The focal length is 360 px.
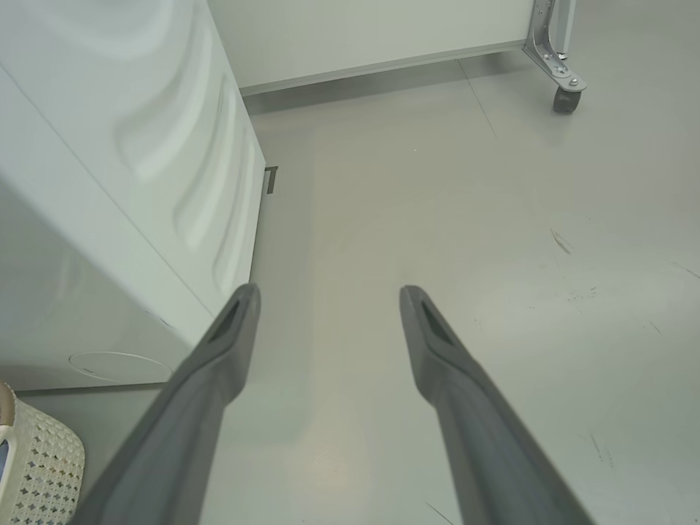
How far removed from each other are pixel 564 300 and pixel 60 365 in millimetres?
588

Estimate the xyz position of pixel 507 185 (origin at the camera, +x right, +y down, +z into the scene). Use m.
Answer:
(0.247, -0.122, 0.595)

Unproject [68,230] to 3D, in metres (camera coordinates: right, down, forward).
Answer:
(-0.178, -0.021, 0.208)

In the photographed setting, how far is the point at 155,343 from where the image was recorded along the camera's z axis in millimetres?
329

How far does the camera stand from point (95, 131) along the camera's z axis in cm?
23.7

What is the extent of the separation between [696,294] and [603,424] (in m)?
0.211

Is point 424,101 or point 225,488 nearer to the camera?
point 225,488

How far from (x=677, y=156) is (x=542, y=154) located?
0.629 feet

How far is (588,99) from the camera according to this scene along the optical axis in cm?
70.7

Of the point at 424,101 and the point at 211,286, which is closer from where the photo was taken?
the point at 211,286

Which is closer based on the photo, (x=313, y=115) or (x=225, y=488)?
(x=225, y=488)

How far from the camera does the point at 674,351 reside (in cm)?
41.1

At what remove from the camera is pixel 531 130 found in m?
0.671

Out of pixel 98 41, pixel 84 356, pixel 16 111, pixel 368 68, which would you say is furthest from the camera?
pixel 368 68

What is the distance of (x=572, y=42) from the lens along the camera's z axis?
847 mm

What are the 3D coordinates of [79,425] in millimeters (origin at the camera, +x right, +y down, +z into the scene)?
(-344, 209, 419)

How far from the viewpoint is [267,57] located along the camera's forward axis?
68.4 centimetres

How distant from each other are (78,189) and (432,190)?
504 millimetres

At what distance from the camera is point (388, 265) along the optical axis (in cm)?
52.7

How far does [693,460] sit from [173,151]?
0.575 meters

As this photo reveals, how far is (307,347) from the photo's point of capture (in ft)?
1.510

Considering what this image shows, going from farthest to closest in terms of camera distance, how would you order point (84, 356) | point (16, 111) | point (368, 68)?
point (368, 68) → point (84, 356) → point (16, 111)

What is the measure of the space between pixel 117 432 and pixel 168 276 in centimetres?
25.0
